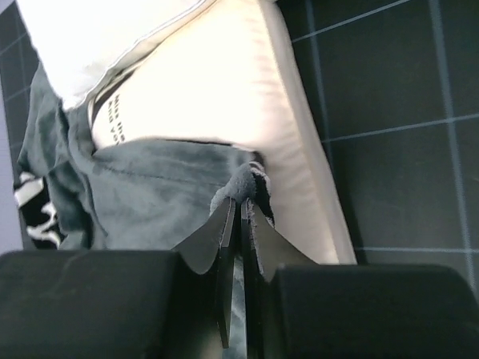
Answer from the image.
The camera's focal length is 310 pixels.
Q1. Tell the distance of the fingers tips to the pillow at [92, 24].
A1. About 0.246m straight-line.

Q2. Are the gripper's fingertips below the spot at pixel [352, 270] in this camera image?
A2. No.

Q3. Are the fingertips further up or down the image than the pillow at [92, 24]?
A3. The fingertips are further down in the image.

